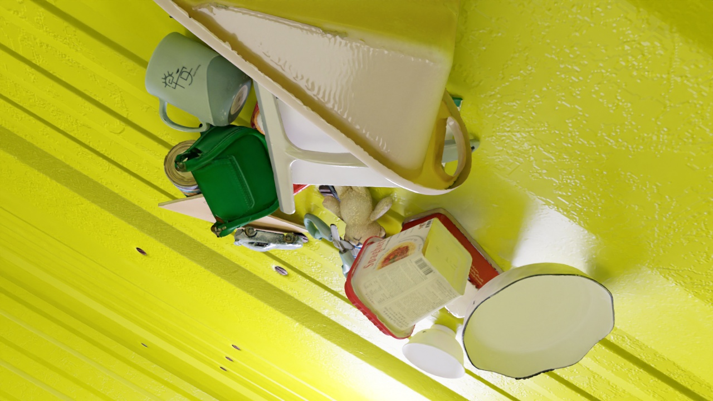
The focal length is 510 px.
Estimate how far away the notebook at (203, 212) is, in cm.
85.1
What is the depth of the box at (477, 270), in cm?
72.9
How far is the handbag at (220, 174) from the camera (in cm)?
68.0
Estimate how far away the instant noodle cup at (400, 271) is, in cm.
63.7
